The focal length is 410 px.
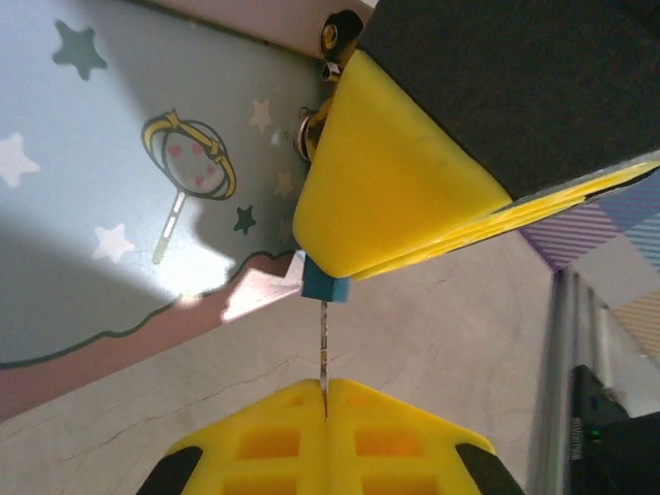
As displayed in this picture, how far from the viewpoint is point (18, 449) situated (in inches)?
4.88

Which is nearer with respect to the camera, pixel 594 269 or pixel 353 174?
pixel 353 174

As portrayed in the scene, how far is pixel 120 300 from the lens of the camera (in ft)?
0.231

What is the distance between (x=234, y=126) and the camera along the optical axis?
0.259 feet

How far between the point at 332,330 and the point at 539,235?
0.462 m

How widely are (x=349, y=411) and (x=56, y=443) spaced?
11.2cm

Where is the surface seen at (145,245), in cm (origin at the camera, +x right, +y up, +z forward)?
(-3.2, 0.1, 7.2)

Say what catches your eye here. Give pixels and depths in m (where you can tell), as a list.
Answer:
- small blue padlock (325, 282): 0.087 m
- thin pale key (325, 345)

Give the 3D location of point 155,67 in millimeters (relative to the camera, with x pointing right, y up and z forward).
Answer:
(-27, 29, 65)

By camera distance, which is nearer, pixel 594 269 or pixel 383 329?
pixel 383 329

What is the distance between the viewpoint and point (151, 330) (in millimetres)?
76

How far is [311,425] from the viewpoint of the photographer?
0.229 feet

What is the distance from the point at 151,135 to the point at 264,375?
0.144 meters

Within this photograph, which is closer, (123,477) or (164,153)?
(164,153)

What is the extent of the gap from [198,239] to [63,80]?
3.4 cm

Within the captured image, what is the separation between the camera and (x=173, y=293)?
0.257 ft

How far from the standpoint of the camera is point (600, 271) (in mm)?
553

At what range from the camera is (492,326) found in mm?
341
